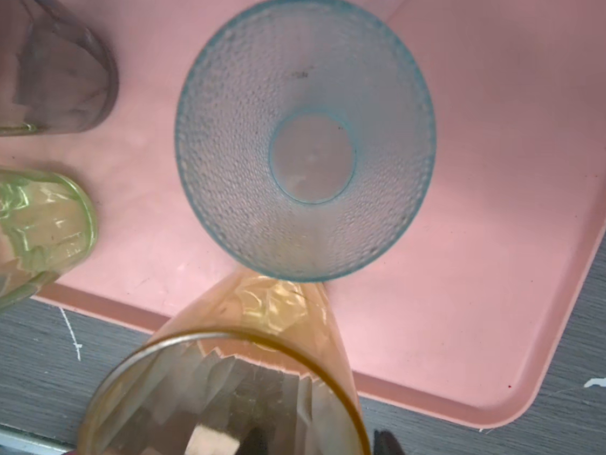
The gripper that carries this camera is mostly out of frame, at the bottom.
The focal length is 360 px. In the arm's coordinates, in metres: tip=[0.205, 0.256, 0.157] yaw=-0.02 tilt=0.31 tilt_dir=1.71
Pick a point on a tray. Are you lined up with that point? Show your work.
Tray: pixel (540, 29)
Spot straight below the gripper: (329, 283)
Error right in the image ≈ 0.123 m
Error up in the image ≈ 0.142 m
Image right, in the arm's axes = (cos(yaw), sin(yaw)) = (cos(-0.02), sin(-0.02)) = (1.000, -0.020)
Image up, in the arm's axes = (-sin(yaw), cos(yaw)) = (0.020, 1.000)
Move = error right × image right + error up × image up = 0.123 × (1.000, -0.020) + 0.142 × (0.020, 1.000) = (0.126, 0.140) m
Goal = tip + move = (0.205, 0.256) + (0.126, 0.140) = (0.331, 0.396) m
Length of the move = √(0.126² + 0.140²) = 0.188 m
Lined up (within 0.02 m)? 0.188 ≥ 0.02, so no
